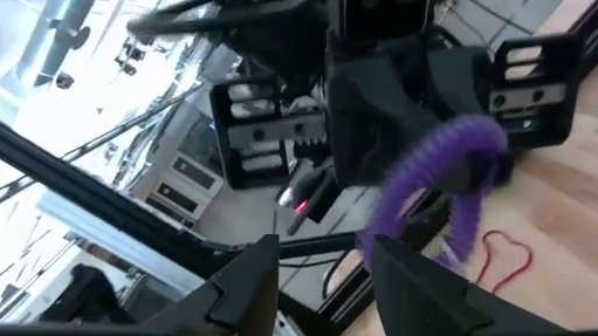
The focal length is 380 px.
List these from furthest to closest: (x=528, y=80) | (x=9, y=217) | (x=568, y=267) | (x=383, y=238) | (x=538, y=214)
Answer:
(x=9, y=217), (x=538, y=214), (x=568, y=267), (x=528, y=80), (x=383, y=238)

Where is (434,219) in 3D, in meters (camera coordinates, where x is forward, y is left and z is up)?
(0.530, -0.188, -0.072)

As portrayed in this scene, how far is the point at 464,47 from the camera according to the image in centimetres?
18.1

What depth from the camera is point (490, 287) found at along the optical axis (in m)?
0.40

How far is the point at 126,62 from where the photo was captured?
385.0 cm

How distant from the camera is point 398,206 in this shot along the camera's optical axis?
116 mm

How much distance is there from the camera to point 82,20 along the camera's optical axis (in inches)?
122.86

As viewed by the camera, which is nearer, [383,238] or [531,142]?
[383,238]

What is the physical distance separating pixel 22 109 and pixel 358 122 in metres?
3.93

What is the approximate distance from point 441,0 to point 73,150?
4.34m

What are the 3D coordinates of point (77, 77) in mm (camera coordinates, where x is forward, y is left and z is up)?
(3555, 2094, 850)

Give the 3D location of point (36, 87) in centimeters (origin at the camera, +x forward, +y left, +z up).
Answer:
(326.5, 229.1, 70.4)

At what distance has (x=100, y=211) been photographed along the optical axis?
50.2 cm

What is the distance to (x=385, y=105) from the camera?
153 mm

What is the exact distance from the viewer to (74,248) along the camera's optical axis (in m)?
4.45

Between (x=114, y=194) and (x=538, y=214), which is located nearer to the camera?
(x=538, y=214)

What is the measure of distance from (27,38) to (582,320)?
3.92m

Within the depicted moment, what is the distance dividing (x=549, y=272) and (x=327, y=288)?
1.227ft

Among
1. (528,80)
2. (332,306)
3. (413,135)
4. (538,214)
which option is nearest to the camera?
(413,135)

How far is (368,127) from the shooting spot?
0.17m

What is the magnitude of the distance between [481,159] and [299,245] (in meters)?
0.43

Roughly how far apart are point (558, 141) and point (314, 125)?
129mm

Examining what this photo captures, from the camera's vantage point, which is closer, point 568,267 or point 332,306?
point 568,267
